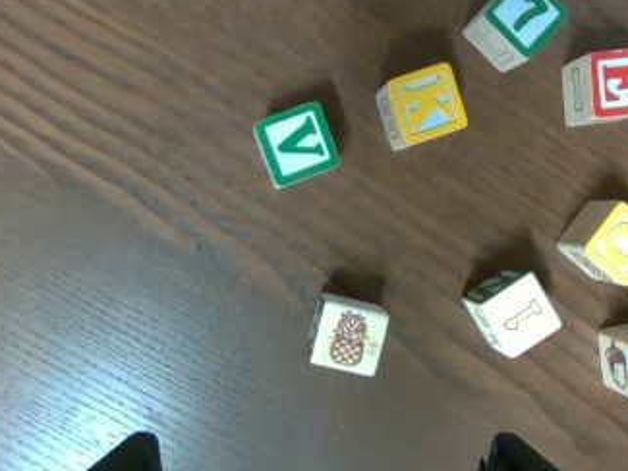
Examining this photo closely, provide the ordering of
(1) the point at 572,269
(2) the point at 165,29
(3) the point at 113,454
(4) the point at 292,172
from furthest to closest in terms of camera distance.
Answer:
(1) the point at 572,269
(2) the point at 165,29
(4) the point at 292,172
(3) the point at 113,454

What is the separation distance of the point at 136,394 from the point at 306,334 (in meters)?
0.088

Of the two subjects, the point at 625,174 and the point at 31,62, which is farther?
the point at 625,174

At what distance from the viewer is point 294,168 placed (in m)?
0.277

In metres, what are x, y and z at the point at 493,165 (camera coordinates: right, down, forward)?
(0.090, -0.035, 0.316)

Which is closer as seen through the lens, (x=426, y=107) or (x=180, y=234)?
(x=426, y=107)

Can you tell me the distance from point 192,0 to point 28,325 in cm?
17.3

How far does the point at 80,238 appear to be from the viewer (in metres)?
0.299

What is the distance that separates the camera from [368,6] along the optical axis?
12.08 inches

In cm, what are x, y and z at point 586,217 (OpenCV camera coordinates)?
(13.5, -0.9, 30.9)

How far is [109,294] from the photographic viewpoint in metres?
0.302

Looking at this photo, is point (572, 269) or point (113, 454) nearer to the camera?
point (113, 454)

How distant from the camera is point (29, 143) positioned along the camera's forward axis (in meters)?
0.295

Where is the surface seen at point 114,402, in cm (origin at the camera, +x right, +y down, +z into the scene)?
(-9.7, 8.1, 30.4)

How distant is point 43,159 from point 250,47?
111mm

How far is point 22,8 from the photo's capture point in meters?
0.293

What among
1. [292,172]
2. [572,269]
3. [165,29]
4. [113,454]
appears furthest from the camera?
[572,269]

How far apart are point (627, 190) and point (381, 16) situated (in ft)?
0.505

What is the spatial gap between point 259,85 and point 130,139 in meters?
0.067

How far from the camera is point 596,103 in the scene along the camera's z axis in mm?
289

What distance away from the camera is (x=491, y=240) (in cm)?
31.7

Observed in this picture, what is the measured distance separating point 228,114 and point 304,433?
0.162 metres

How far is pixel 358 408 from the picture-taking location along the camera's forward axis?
31.5 cm
